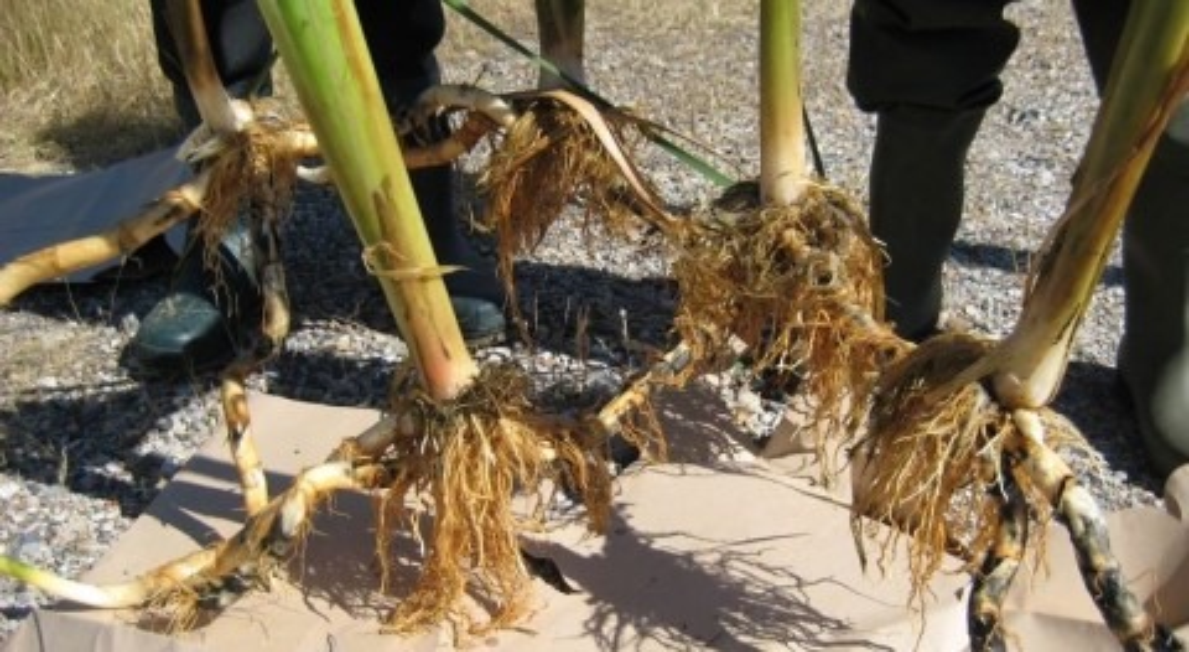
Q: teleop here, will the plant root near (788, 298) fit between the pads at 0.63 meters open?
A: yes
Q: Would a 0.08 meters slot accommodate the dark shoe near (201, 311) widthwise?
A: no
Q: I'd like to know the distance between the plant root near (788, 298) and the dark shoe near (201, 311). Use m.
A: 1.03 meters
